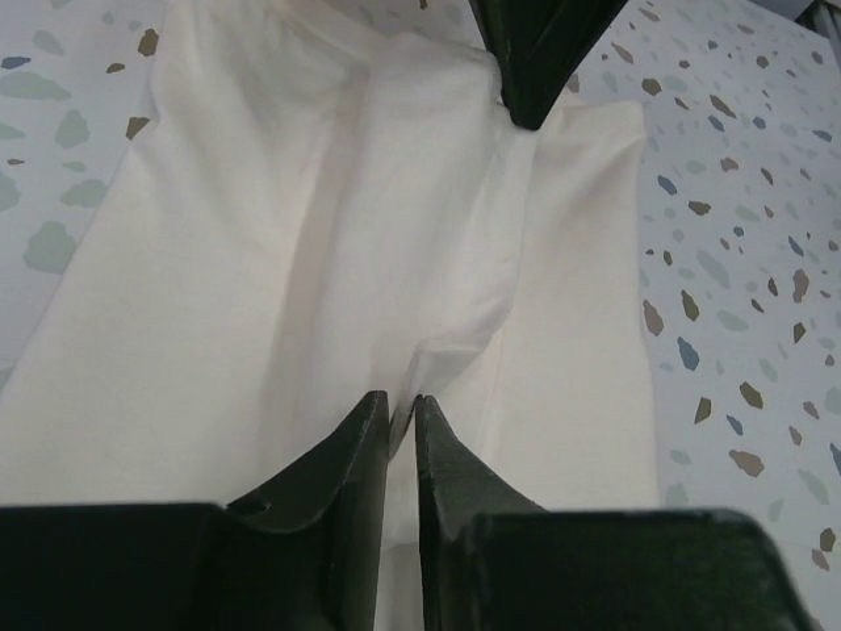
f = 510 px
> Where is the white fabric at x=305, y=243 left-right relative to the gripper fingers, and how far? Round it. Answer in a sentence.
I need to move sideways to line up with the white fabric at x=305, y=243, and the move is 5 cm to the left.
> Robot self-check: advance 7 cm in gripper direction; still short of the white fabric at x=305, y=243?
Yep.
